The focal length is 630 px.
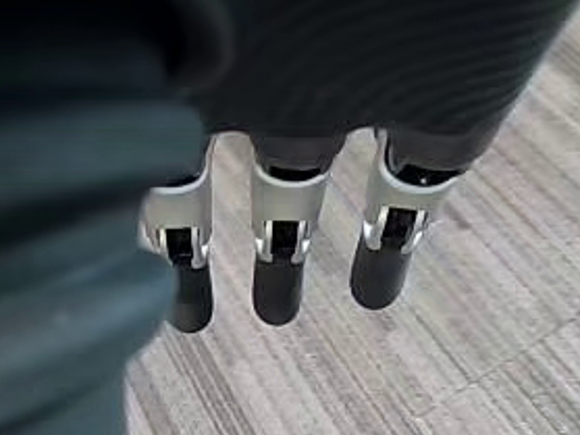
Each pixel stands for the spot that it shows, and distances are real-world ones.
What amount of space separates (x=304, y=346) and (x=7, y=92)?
2.058 ft

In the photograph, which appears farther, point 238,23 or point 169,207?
point 169,207

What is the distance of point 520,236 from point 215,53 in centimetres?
63.2

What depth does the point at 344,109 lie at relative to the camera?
3.28 inches

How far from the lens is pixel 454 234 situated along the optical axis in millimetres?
672

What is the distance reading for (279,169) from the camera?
12.6 cm

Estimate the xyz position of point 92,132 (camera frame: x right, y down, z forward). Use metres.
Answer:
(-0.017, -0.007, 0.055)

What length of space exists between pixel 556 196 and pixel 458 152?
598 mm

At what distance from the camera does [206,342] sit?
0.699m

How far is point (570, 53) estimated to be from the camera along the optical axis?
74.2 cm

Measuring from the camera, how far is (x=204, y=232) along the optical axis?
14.8 cm

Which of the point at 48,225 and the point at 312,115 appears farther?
the point at 312,115

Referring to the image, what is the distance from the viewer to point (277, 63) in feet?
0.244

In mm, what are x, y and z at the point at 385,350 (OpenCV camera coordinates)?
(97, 135, 629)

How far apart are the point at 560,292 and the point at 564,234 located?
0.061 metres

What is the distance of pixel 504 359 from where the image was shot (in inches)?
23.16

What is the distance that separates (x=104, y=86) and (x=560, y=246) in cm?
63.8

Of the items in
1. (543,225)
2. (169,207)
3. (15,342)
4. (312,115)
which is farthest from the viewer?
(543,225)

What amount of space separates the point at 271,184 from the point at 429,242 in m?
0.564

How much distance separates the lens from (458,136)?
0.316ft

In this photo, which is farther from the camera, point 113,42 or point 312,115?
point 312,115

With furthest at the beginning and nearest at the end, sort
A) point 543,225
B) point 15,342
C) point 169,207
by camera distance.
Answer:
point 543,225 → point 169,207 → point 15,342

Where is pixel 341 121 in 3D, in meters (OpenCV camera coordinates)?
(0.007, -0.012, 0.086)
